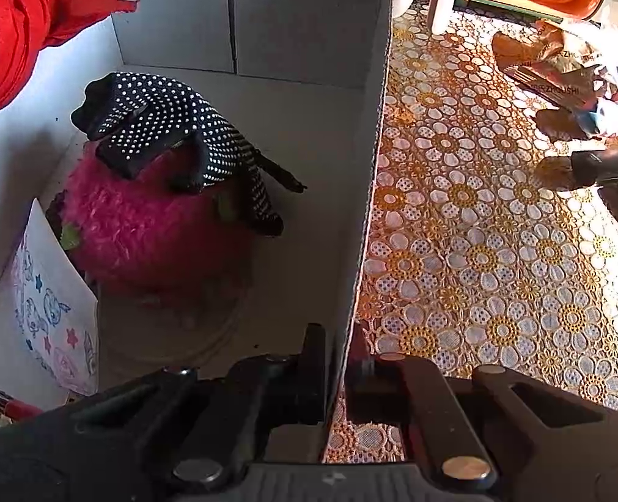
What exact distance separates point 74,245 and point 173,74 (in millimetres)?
189

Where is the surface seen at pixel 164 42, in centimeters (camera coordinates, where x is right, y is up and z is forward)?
(-10.6, 14.8, 29.4)

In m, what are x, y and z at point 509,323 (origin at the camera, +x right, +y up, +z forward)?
(0.108, -0.040, 0.228)

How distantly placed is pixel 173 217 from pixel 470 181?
19.1 centimetres

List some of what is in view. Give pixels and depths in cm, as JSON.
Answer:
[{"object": "black dotted glove", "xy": [166, 124], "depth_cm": 17.0}, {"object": "red cloth", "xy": [19, 20], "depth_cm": 11.8}, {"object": "printed white card", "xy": [53, 307], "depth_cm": 18.0}]

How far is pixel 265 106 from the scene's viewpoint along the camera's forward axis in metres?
0.297

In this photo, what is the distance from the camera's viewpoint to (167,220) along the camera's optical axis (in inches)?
6.56

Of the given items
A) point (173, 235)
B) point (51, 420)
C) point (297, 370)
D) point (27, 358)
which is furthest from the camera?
point (27, 358)

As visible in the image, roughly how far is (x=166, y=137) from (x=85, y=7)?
6.3cm

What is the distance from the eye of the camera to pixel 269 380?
92 mm

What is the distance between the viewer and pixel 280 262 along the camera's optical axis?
0.240 metres

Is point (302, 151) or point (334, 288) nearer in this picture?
point (334, 288)

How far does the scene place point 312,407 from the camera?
89mm

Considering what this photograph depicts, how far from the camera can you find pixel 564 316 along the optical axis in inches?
9.07

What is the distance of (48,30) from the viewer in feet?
0.437

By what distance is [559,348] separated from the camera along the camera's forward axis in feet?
0.724

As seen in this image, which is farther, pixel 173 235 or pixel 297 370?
pixel 173 235

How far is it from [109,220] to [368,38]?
0.196 meters
